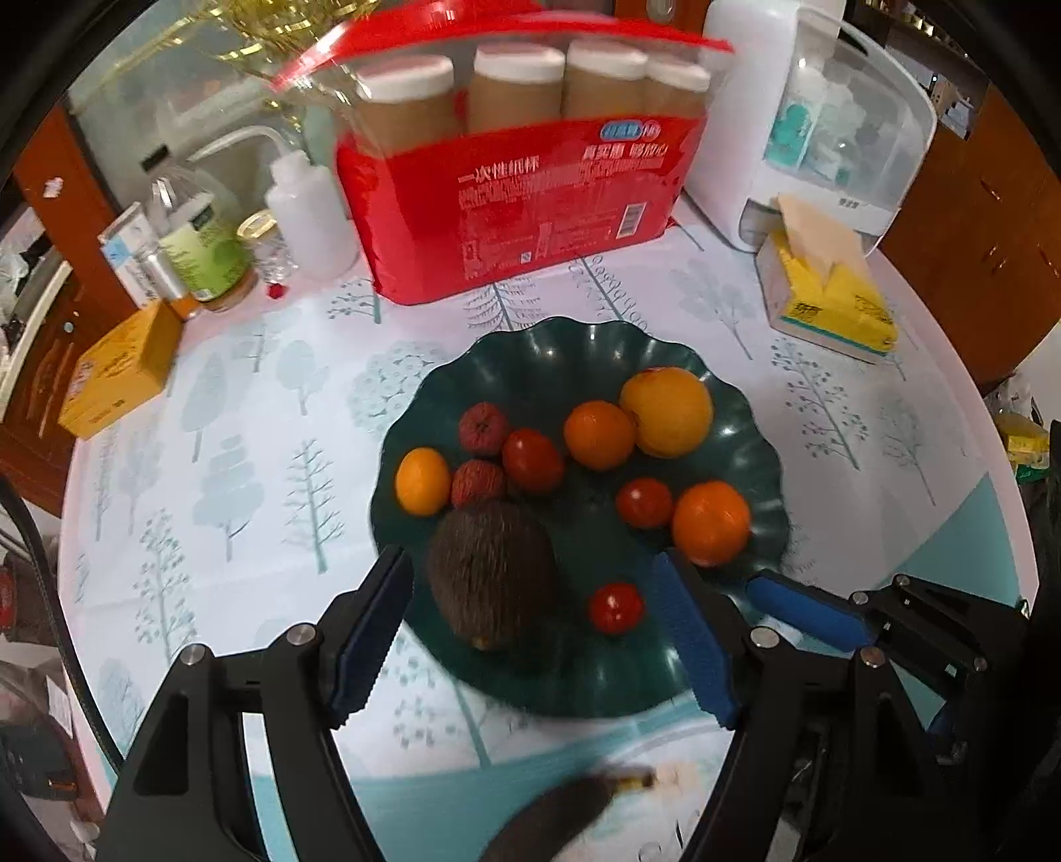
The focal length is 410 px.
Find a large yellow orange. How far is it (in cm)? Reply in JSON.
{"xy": [668, 402], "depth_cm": 21.4}
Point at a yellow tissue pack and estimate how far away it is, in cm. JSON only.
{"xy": [823, 298], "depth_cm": 25.7}
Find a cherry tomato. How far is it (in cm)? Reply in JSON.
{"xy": [617, 606], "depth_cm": 19.0}
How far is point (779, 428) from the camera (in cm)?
26.1
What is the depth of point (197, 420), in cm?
26.6
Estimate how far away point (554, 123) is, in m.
0.19
